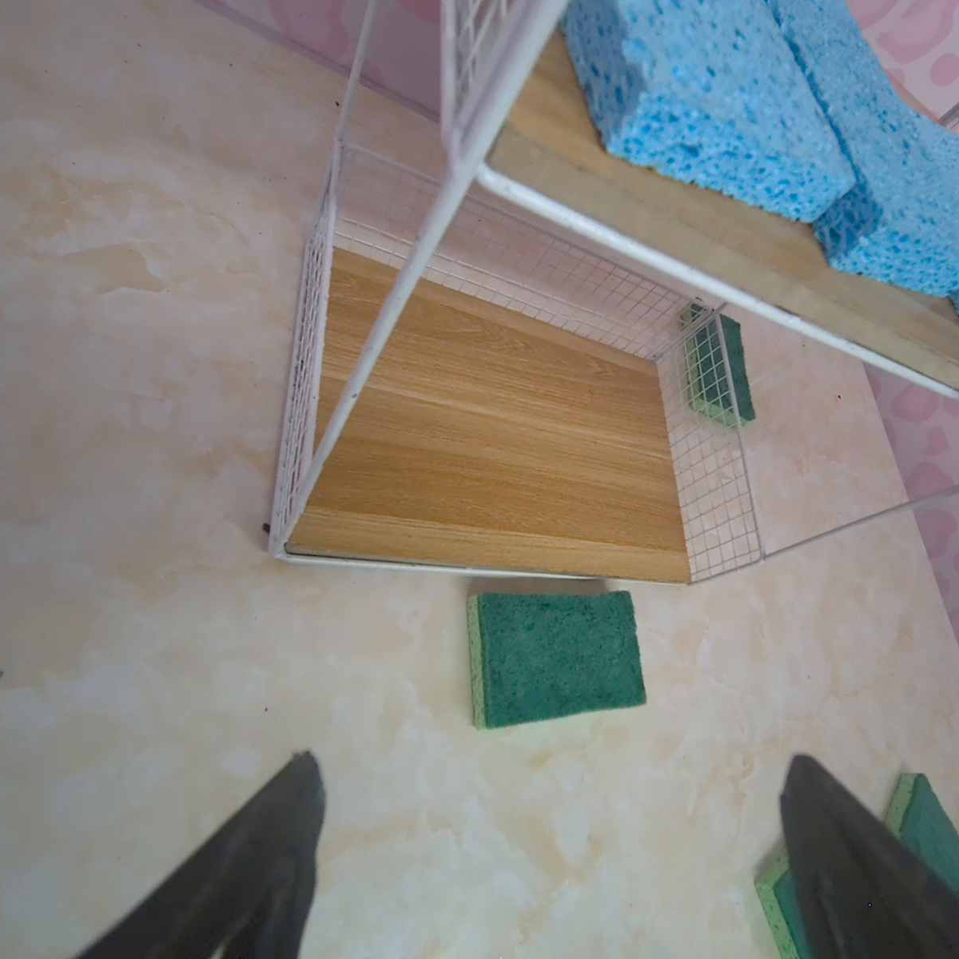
From the wrist cam's point of view, where is the blue sponge seen at (704, 108) relative to the gripper's aim, horizontally and vertically? -> Right by 31 mm, up by 101 mm
What about the green sponge seen at (555, 647), within 100 mm of the jaw tips? (yes/no) -> No
Moving forward 100 mm along where it's aimed, does the hand stay short of the blue sponge seen at (704, 108)? (yes/no) -> No
